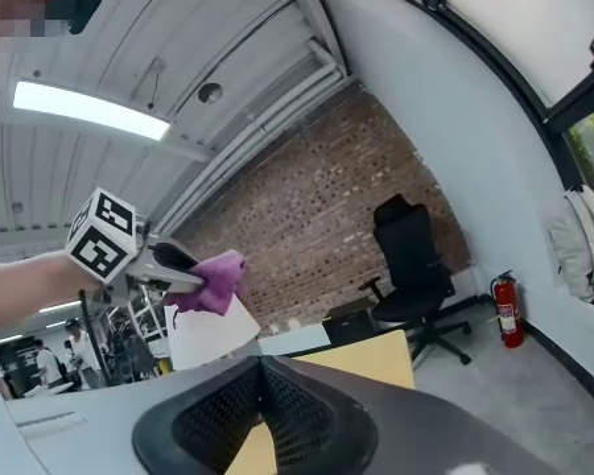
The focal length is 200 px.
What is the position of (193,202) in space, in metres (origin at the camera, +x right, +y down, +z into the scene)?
(-1.426, -0.518, 2.544)

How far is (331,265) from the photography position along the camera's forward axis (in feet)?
6.888

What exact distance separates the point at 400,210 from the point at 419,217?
0.161 meters

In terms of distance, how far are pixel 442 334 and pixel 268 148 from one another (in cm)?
253.6

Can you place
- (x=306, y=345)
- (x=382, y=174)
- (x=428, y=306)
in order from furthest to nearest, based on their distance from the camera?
(x=306, y=345), (x=382, y=174), (x=428, y=306)

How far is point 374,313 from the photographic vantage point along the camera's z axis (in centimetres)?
138.0

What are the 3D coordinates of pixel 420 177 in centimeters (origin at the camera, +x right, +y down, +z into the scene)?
(116.5, -57.3, 177.0)

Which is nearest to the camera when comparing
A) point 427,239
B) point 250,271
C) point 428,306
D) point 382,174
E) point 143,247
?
point 143,247

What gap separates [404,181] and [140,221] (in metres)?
2.088

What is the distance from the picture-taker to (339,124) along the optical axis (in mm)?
2026

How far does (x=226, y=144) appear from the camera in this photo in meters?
2.436

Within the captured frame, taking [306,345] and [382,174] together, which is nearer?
[382,174]

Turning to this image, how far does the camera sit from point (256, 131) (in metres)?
2.043

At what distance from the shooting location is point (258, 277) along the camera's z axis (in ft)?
8.012

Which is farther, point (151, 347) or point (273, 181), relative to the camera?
point (151, 347)

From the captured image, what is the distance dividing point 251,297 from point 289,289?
1.906 ft

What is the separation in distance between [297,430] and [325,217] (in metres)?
2.094

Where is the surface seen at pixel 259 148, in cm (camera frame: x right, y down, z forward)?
(-42.6, -108.3, 230.4)

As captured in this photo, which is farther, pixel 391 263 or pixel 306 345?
pixel 306 345

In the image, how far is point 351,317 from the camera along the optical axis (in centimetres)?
161.0

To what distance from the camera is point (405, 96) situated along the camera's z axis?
52.21 inches

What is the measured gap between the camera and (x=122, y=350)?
2.212 m

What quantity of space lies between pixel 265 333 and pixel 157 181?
254.8 centimetres
